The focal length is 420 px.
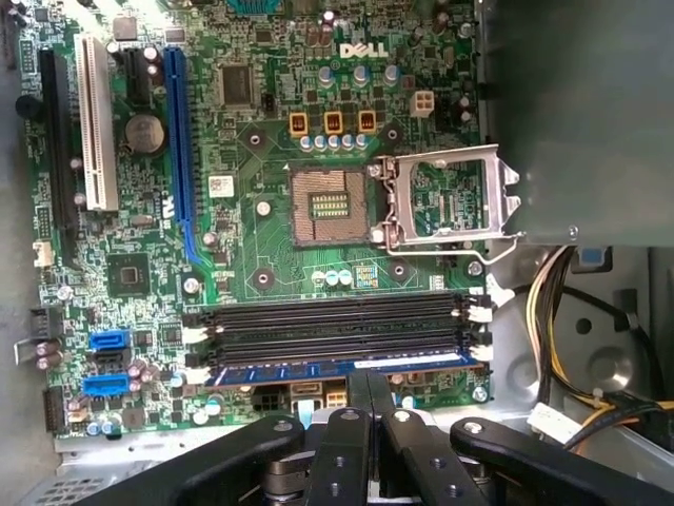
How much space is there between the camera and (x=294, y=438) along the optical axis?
103 mm

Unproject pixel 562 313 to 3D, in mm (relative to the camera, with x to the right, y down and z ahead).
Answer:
(137, 34, 251)

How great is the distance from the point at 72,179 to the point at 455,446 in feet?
0.71

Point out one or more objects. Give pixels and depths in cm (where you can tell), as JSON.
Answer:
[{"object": "ram", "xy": [342, 369]}, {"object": "processor socket", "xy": [329, 206], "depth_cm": 22.8}, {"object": "motherboard", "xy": [254, 242], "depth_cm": 22.8}]

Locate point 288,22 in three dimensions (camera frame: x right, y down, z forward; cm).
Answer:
(-2.7, -12.7, 22.4)

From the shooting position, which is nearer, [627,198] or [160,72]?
[627,198]

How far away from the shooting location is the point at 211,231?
0.743 feet

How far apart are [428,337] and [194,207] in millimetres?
145

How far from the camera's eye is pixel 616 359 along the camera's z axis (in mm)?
255

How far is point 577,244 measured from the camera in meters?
0.17

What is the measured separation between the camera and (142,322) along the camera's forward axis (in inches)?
8.90

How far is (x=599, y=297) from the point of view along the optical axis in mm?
252

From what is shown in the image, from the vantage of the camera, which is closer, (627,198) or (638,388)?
(627,198)

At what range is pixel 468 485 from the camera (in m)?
0.08

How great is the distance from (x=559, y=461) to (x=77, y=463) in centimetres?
25.4

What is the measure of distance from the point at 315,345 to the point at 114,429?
0.12 metres

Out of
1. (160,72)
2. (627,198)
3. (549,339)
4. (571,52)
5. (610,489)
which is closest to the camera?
(610,489)

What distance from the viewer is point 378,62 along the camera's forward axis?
0.23 metres
